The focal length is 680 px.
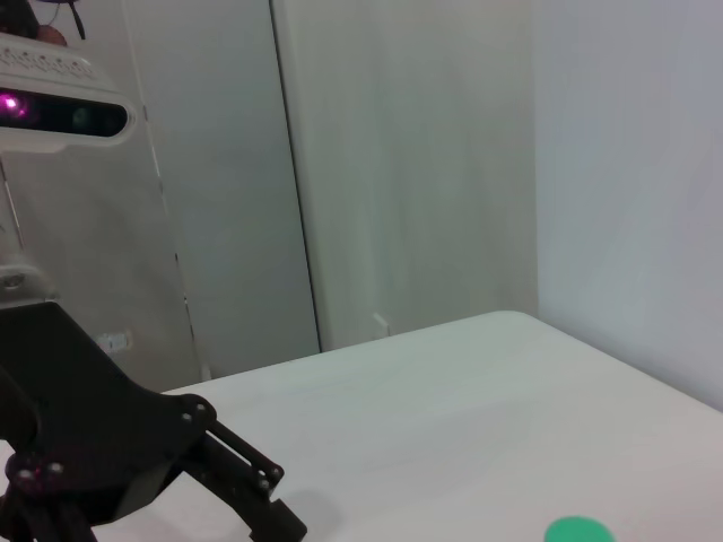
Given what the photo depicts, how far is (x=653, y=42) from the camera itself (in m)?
0.513

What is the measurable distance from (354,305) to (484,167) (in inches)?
33.79

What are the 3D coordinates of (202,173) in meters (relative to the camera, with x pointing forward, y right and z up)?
(2.064, -0.501, 0.301)

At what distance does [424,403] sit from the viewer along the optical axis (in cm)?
56.7

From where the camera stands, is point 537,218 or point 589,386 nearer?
point 589,386

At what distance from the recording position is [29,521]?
25.1 cm

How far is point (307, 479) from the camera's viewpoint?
18.86 inches

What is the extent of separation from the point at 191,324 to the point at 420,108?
128.0 cm

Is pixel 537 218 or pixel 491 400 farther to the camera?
pixel 537 218

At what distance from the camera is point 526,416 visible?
0.536 meters

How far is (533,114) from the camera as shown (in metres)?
0.671

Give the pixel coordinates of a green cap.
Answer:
[578, 531]

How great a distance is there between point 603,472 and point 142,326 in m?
1.998

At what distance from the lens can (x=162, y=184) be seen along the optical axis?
208.3cm

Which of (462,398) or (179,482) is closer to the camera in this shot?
(179,482)

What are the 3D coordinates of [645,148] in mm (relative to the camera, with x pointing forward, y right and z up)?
(542, 217, 98)

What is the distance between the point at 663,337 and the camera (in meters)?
0.572

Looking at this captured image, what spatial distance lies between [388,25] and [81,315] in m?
1.437
